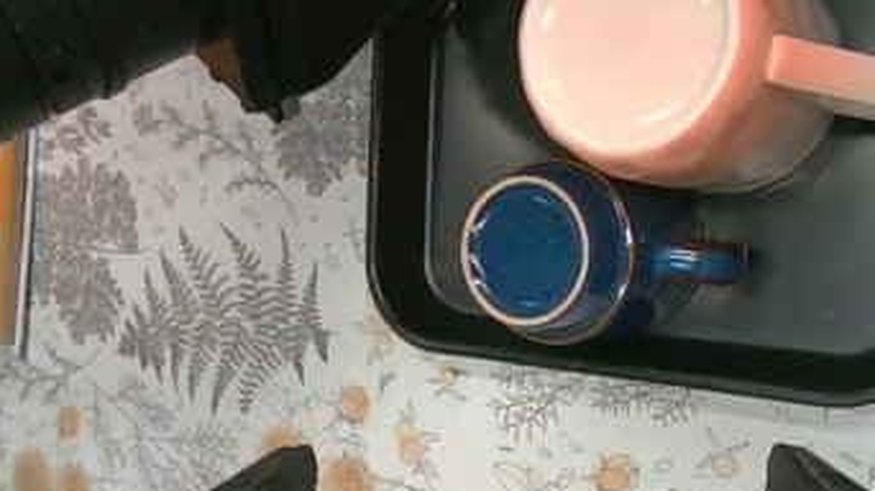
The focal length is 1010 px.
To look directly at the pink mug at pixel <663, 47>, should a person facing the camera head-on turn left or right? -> Left.
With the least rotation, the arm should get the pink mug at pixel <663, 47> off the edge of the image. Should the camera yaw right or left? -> Left.
